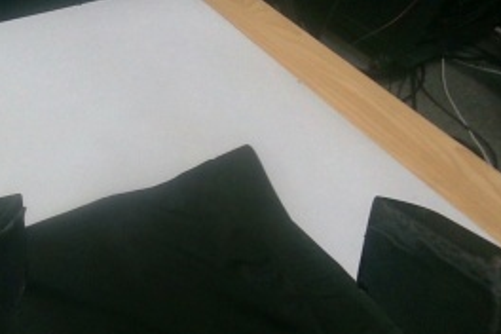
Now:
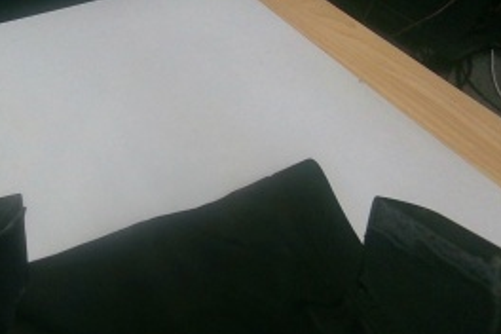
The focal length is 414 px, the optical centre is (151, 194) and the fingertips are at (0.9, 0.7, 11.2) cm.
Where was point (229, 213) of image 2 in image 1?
[180, 191]
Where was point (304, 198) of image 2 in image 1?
[241, 177]
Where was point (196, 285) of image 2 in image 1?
[151, 249]
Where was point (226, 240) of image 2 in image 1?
[176, 212]
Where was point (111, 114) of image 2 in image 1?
[78, 108]
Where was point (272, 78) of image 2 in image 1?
[221, 78]
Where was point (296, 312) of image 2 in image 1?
[233, 269]
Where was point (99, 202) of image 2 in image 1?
[68, 182]
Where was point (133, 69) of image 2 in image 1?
[99, 69]
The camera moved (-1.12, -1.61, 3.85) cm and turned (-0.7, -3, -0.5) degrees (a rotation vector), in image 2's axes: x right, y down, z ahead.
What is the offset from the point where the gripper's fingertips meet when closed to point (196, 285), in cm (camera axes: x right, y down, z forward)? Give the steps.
Match in image 1: (151, 249)
Lens distortion: small
With the camera's turn undone = (151, 249) rotated by (0.7, 3, 0.5) degrees = (172, 244)
Disparity in y = 244 - 285 = -41 px
Pixels from centre = 244 - 194 = 50 px
Depth = (focal length * move down - pixels from centre * move ahead) / disparity = (414 * (-1.61) - 50 * 3.85) / (-41) = (-666.54 - 192.5) / (-41) = -859.04 / (-41) = 21.0 cm
Right of the camera = (x - centre x) * depth / focal length = (196 - 151) * 21.0 / 414 = 2.3 cm
Down from the camera = (y - centre y) * depth / focal length = (285 - 194) * 21.0 / 414 = 4.6 cm
Offset = (right, down, depth) - fingertips = (2.3, 4.6, 21.0) - (0.9, 0.7, 11.2) = (1.4, 3.9, 9.8) cm
Between the fingers? no
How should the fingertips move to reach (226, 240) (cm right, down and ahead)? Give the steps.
Match in image 1: (176, 212)
Lens distortion: small
With the camera's turn undone = (176, 212) rotated by (0.7, 3, 0.5) degrees = (198, 207)
Disparity in y = 207 - 240 = -33 px
Pixels from centre = 207 - 194 = 13 px
Depth = (focal length * move down - pixels from centre * move ahead) / disparity = (414 * (-1.61) - 13 * 3.85) / (-33) = (-666.54 - 50.05) / (-33) = -716.59 / (-33) = 21.7 cm
Right of the camera = (x - centre x) * depth / focal length = (226 - 151) * 21.7 / 414 = 3.9 cm
Down from the camera = (y - centre y) * depth / focal length = (240 - 194) * 21.7 / 414 = 2.4 cm
Offset = (right, down, depth) - fingertips = (3.9, 2.4, 21.7) - (0.9, 0.7, 11.2) = (3.0, 1.7, 10.5) cm
Between the fingers? no
